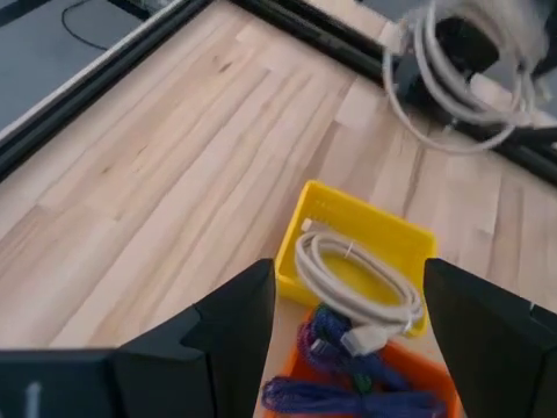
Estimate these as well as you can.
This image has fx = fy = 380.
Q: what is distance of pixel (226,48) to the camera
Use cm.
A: I'd estimate 54.9 cm.
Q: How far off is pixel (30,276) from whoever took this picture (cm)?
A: 35.1 cm or so.
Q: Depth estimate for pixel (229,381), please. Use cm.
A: Pixel (229,381) sits about 6.9 cm away.
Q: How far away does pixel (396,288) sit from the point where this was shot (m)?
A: It's 0.365 m away.
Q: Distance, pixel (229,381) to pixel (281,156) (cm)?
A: 42.2 cm
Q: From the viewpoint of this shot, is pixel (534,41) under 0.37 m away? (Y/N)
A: Y.
